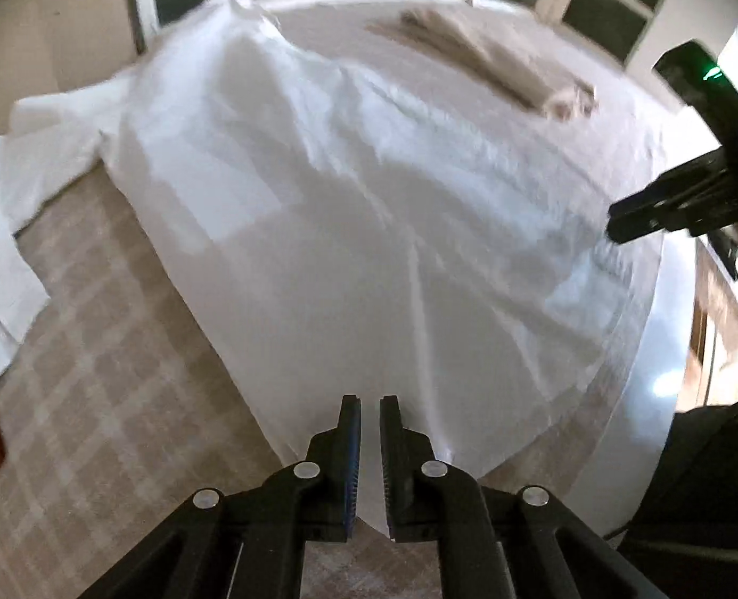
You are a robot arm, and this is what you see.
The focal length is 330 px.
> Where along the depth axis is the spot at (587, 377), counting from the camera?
15.8 centimeters
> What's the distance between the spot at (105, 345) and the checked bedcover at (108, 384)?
2.1 centimeters
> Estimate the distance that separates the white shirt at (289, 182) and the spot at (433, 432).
15.8 centimeters
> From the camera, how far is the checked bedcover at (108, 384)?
12.1 centimeters
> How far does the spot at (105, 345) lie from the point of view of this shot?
12.8 centimeters
